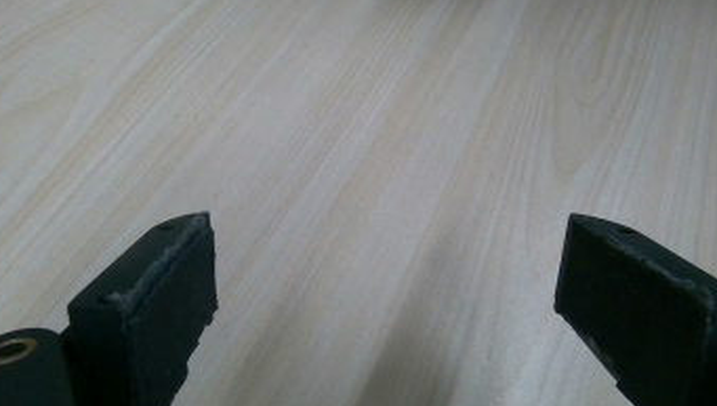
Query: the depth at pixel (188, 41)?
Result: 17.4 centimeters
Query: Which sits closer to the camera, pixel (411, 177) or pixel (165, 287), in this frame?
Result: Pixel (165, 287)
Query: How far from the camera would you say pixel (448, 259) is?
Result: 14.5 centimeters
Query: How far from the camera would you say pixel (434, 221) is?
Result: 15.1 centimeters
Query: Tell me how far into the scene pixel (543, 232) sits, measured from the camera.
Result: 15.4 centimeters
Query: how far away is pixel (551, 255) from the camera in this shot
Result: 15.0 centimeters
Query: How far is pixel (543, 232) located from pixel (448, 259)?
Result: 3.6 centimeters
